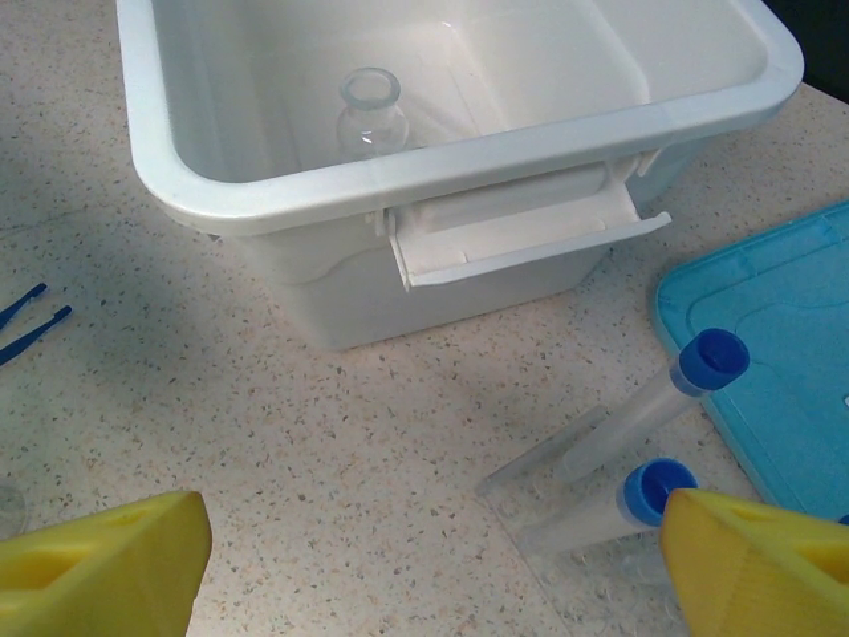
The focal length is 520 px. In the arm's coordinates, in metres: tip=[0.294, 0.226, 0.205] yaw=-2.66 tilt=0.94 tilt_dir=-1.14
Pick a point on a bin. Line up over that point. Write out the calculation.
Bin: pixel (398, 186)
Spot straight below the gripper: (409, 567)
Gap right in the picture: about -0.009 m
Gap up in the picture: about 0.096 m
Picture right, in the arm's axes = (cos(yaw), sin(yaw)) = (cos(-2.66), sin(-2.66)) = (-0.886, -0.463)
Picture up, in the arm's axes = (-sin(yaw), cos(yaw)) = (0.463, -0.886)
Move = gap right * picture right + gap up * picture up = -0.009 * (-0.886, -0.463) + 0.096 * (0.463, -0.886) = (0.052, -0.081) m
New position = tip + move = (0.294, 0.226) + (0.052, -0.081) = (0.346, 0.145) m
Length of the move = sqrt(0.052^2 + (-0.081)^2) = 0.096 m
Lined up before the move (within 0.02 m)? 0.096 >= 0.02, so no
